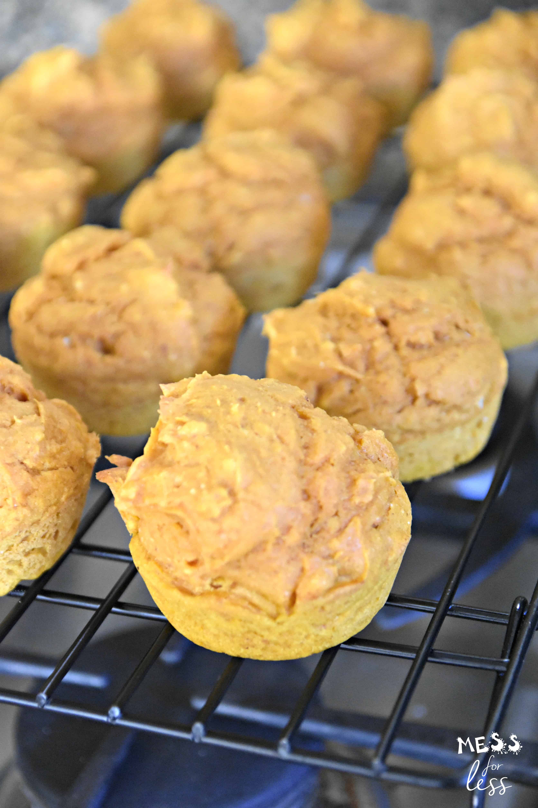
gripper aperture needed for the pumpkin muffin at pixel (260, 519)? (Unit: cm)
5.1 centimeters
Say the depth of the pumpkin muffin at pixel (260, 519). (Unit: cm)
21.6 centimeters
